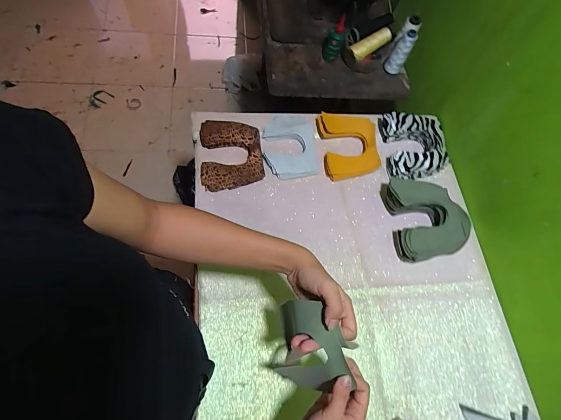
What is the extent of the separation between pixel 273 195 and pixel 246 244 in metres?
0.30

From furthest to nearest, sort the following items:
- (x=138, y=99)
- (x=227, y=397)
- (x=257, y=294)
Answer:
(x=138, y=99)
(x=257, y=294)
(x=227, y=397)

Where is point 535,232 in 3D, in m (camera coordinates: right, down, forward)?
(0.459, 0.040, 0.602)

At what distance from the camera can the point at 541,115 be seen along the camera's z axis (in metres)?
0.60

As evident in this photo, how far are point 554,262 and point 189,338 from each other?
0.61 metres

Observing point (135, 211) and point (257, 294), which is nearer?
point (135, 211)

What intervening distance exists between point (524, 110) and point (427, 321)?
1.443ft

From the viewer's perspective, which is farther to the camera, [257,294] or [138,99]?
[138,99]

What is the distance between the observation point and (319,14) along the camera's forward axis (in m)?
0.92

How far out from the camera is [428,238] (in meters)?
0.65

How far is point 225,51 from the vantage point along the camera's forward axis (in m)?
1.99

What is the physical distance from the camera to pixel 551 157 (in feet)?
1.89

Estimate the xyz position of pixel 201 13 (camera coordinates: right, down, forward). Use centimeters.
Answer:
(-51.5, -127.2, 204.9)

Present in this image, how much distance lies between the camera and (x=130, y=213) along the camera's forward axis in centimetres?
33.3

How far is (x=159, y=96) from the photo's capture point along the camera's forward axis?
1696mm

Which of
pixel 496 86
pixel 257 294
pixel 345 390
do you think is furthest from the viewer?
pixel 496 86

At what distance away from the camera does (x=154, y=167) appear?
158.8cm

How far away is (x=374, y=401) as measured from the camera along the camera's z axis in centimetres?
55.8

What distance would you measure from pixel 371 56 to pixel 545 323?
0.72 m

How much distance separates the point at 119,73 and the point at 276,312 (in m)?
1.70

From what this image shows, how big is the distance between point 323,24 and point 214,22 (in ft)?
4.74

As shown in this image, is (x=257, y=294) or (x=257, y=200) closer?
(x=257, y=294)

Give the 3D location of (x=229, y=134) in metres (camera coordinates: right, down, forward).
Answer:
(-0.115, -0.167, 0.704)
